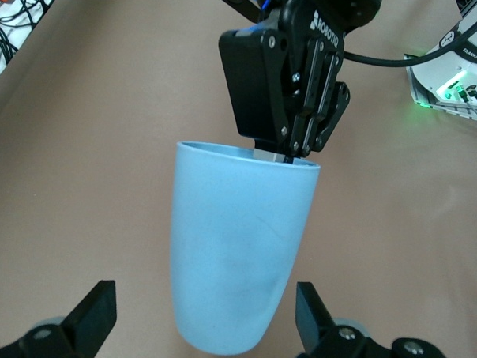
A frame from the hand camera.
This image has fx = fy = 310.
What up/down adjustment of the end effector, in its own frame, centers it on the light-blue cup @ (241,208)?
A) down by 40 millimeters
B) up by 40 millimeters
B
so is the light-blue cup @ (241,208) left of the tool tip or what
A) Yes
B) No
B
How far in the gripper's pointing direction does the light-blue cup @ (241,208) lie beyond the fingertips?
15 millimeters
